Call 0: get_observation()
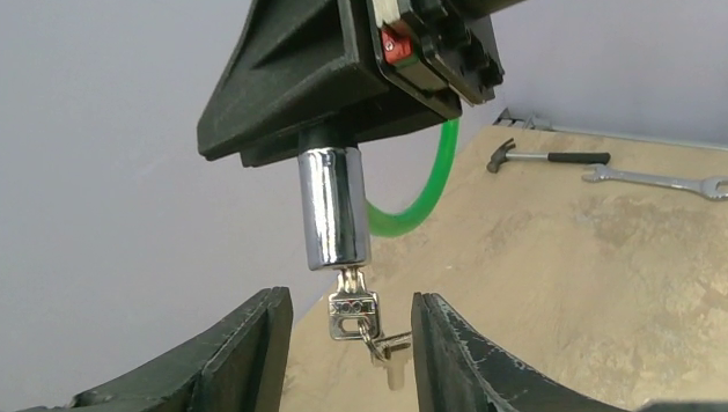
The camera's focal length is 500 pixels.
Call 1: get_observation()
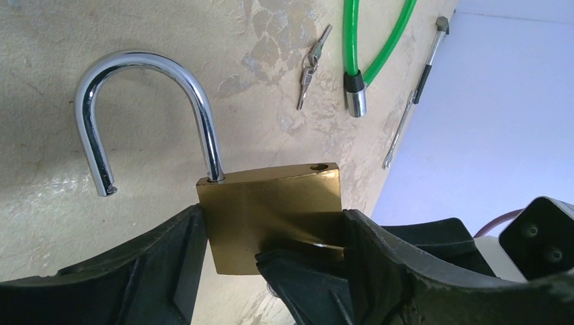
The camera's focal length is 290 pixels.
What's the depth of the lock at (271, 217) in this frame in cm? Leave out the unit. 14.0
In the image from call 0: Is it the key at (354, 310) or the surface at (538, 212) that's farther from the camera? surface at (538, 212)
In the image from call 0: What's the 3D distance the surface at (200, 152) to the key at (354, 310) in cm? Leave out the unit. 8.1
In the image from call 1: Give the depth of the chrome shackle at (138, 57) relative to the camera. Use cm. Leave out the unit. 14.1
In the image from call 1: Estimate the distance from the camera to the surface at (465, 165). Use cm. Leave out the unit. 65.9
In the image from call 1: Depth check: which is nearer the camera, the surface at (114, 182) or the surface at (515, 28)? surface at (114, 182)
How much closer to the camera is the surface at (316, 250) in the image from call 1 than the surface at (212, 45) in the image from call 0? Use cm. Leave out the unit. 40.0
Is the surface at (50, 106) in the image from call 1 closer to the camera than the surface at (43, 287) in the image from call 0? yes
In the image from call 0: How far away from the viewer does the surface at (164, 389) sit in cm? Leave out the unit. 7.4
